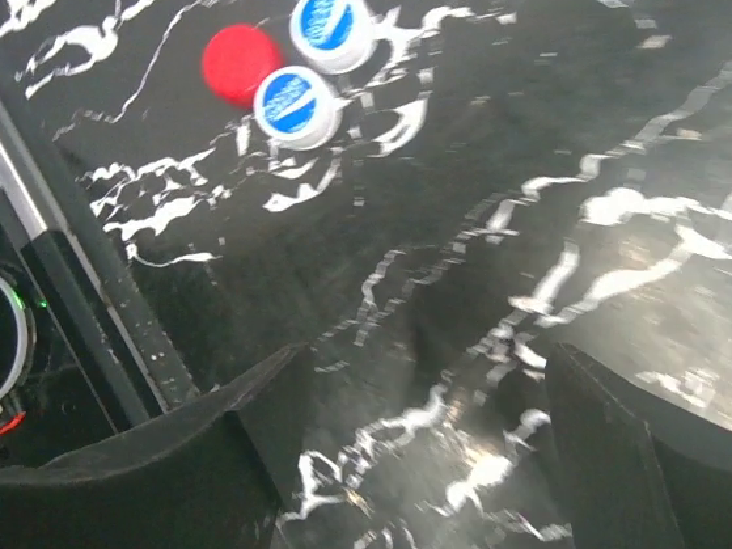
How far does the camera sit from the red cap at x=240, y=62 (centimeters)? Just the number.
24.0
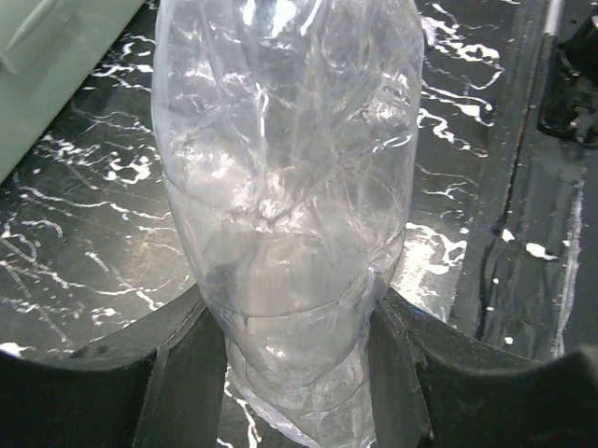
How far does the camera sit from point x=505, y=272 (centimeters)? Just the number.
37.0
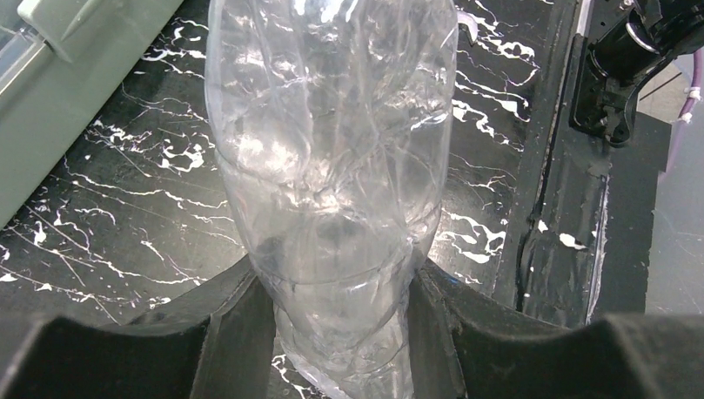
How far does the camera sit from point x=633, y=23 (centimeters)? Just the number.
38.8
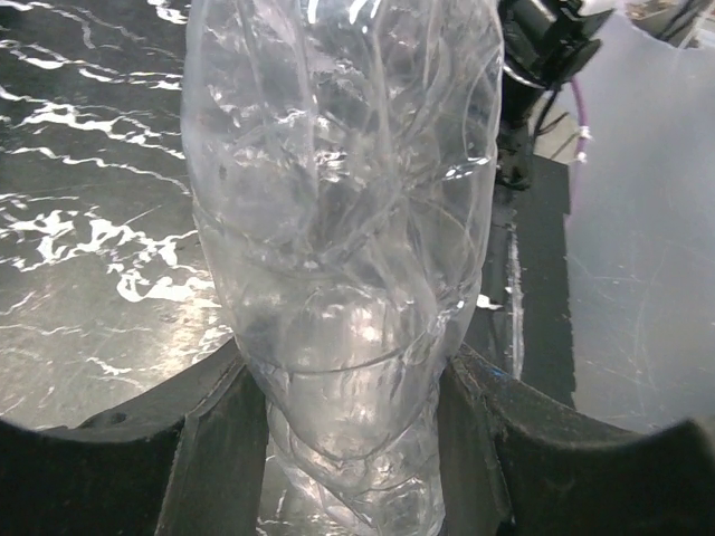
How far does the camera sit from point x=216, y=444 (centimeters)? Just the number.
8.1
